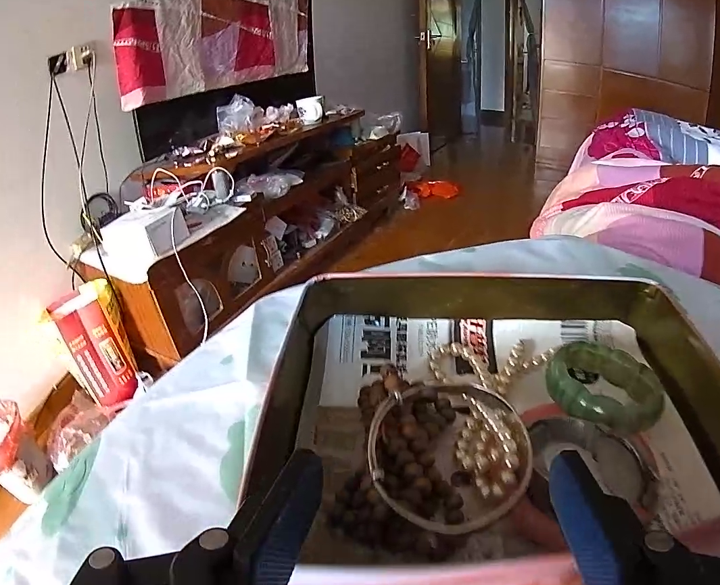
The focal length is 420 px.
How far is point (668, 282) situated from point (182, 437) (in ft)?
1.130

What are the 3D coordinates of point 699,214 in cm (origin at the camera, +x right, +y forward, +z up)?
(56.6, 53.1, 16.0)

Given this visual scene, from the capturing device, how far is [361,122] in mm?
1725

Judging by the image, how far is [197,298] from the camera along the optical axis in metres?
1.077

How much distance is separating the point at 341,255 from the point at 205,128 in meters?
0.744

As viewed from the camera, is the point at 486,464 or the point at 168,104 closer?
the point at 486,464

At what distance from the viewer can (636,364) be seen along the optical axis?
17.8 centimetres

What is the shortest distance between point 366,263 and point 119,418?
1423 mm

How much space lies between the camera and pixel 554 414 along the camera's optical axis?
164 mm

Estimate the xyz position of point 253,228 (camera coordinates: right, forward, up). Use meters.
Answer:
(-0.324, 1.229, 0.198)

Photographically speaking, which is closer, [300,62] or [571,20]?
[300,62]

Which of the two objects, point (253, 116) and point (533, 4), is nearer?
point (253, 116)

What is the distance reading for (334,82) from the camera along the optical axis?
200.2 centimetres

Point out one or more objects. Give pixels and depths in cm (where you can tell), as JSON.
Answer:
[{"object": "green bangle", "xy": [564, 386]}, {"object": "pearl string", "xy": [488, 450]}, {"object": "cluttered wooden TV cabinet", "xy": [268, 207], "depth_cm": 127.8}, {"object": "red box", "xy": [92, 349], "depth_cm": 99.6}, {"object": "silver bangle", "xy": [444, 528]}, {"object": "pink tin", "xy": [485, 288], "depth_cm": 21.2}]

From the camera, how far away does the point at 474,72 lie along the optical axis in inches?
141.60

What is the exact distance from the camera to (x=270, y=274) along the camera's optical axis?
1361 millimetres

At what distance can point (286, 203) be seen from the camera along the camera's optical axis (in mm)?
1351

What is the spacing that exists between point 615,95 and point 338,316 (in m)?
2.922
